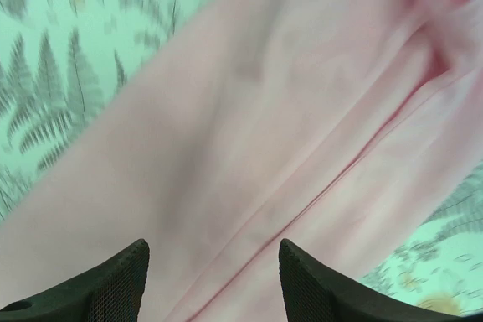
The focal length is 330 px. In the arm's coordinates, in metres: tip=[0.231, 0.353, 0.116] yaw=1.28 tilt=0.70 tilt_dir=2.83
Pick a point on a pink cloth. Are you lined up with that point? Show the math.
Pink cloth: at (316, 123)
Going straight down, the gripper lands at: (212, 207)
Gap right in the image ≈ 0.075 m
Gap up in the image ≈ 0.061 m
Image right, in the arm's axes = (cos(yaw), sin(yaw)) = (cos(1.28), sin(1.28)) = (0.287, 0.958)
Image up, in the arm's axes = (-sin(yaw), cos(yaw)) = (-0.958, 0.287)
Move = gap right × image right + gap up × image up = 0.075 × (0.287, 0.958) + 0.061 × (-0.958, 0.287) = (-0.037, 0.089) m
Target = tip + move = (0.231, 0.353) + (-0.037, 0.089) = (0.194, 0.442) m
Distance to move = √((-0.037)² + 0.089²) = 0.096 m
Lined up (within 0.02 m)? 0.096 ≥ 0.02, so no
